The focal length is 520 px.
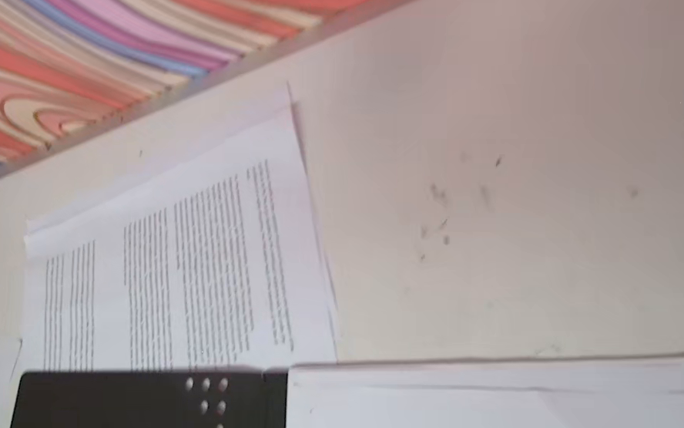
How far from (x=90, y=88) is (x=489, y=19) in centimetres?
36.8

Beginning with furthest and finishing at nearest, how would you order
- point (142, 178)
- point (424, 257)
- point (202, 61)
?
point (202, 61) > point (142, 178) > point (424, 257)

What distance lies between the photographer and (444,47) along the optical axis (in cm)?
40.5

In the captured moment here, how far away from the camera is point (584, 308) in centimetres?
30.0

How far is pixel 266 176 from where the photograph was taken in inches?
16.20

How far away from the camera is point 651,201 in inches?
12.39

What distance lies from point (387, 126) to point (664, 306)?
0.19 metres

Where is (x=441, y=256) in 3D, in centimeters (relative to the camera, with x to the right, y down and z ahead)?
(5.8, 2.7, 33.8)

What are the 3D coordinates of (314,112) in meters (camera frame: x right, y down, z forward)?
(-0.026, -0.071, 0.422)

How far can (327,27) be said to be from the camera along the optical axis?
472 millimetres

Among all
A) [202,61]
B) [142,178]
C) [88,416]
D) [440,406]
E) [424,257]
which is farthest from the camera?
[202,61]

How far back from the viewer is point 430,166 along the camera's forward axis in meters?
0.37

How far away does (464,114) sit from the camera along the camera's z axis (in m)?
0.38

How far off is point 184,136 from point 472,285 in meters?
0.28

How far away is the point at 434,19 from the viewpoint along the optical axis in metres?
0.42

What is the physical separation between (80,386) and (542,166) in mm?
369

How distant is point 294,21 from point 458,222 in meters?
0.24

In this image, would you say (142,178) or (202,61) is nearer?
(142,178)

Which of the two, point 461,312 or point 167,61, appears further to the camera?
point 167,61

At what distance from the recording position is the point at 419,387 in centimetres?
30.6

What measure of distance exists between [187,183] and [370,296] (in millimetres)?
194

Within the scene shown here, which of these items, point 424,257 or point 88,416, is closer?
point 424,257

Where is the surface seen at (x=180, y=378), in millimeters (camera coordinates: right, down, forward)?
(-121, 114, 359)
